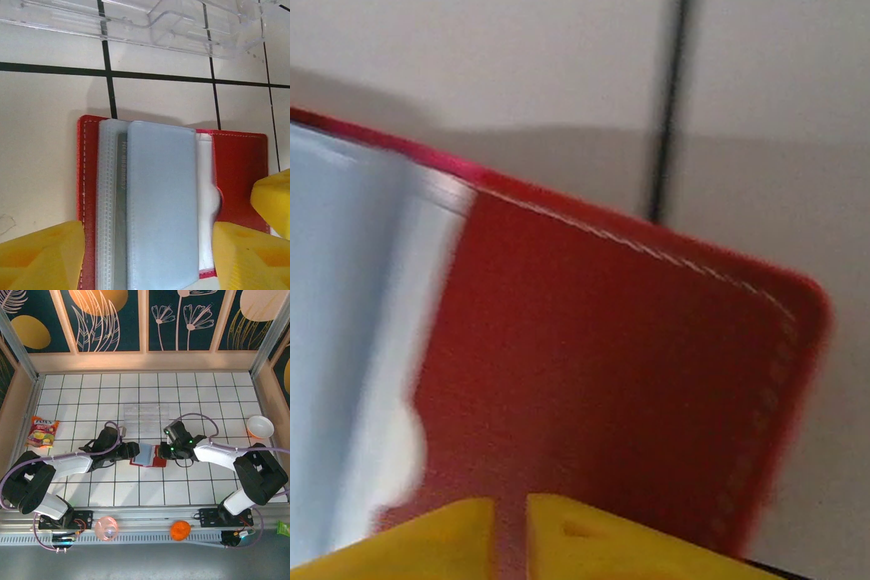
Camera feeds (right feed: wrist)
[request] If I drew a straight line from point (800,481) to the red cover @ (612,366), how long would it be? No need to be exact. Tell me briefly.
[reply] Straight-line distance, point (800,481) to the red cover @ (612,366): 3 cm.
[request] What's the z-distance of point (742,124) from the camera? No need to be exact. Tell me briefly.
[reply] Relative to the camera, point (742,124) sits at a depth of 10 cm.
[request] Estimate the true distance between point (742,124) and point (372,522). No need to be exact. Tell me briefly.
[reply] The direct distance between point (742,124) and point (372,522) works out to 10 cm.
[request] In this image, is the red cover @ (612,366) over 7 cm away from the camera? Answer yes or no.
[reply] Yes.
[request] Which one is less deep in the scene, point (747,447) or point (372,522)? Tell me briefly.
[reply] Comparing point (747,447) and point (372,522), the smaller distance from the camera belongs to point (747,447).
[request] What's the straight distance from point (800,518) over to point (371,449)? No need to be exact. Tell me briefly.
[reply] Point (800,518) and point (371,449) sit about 8 cm from each other.
